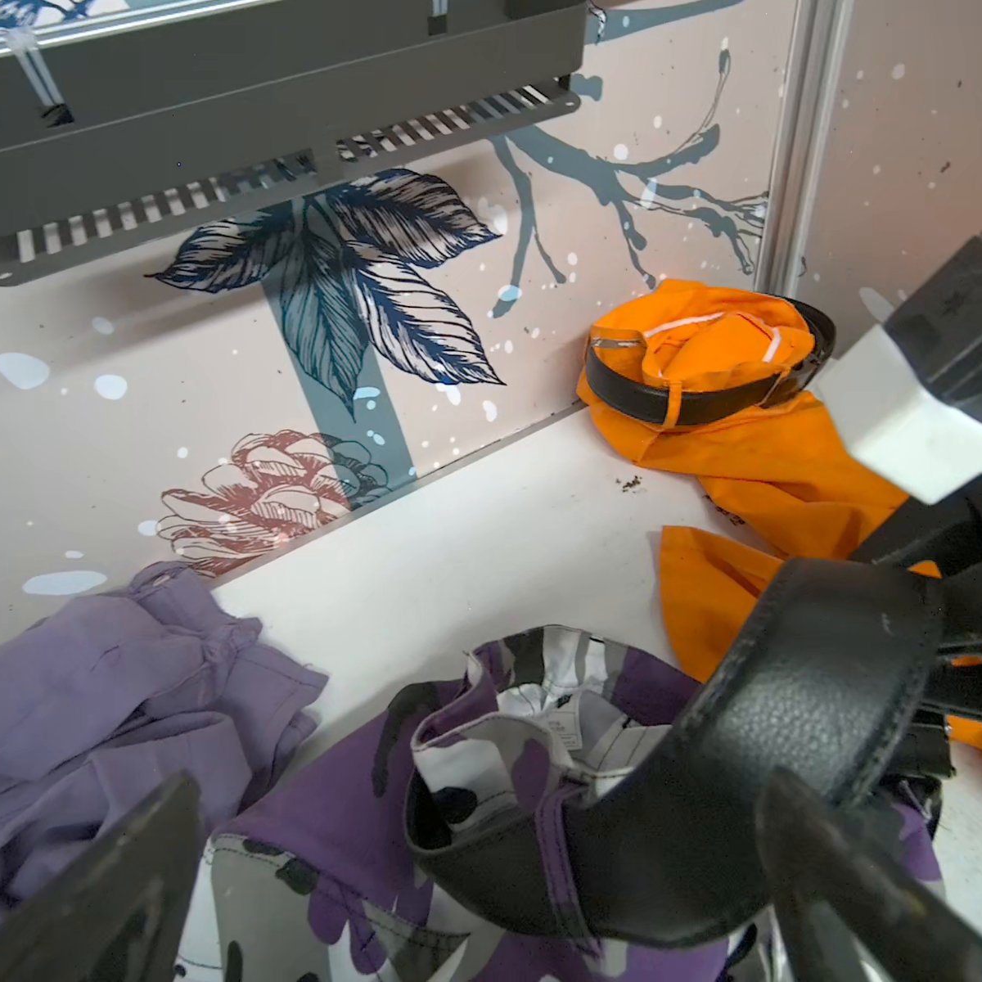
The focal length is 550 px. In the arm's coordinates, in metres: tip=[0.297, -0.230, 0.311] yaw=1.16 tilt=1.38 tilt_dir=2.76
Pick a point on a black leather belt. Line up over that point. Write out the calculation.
Black leather belt: pixel (799, 680)
Spot straight below the gripper: below the image
Error right in the image ≈ 0.073 m
Error up in the image ≈ 0.031 m
Image right, in the arm's axes = (cos(yaw), sin(yaw)) = (cos(1.16), sin(1.16)) = (0.399, 0.917)
Image up, in the arm's axes = (-sin(yaw), cos(yaw)) = (-0.917, 0.399)
Move = error right * image right + error up * image up = 0.073 * (0.399, 0.917) + 0.031 * (-0.917, 0.399) = (0.001, 0.079) m
Target = tip + move = (0.297, -0.230) + (0.001, 0.079) = (0.298, -0.151) m
Length of the move = sqrt(0.001^2 + 0.079^2) = 0.079 m
Lined up before moving (within 0.02 m)? 0.079 >= 0.02, so no
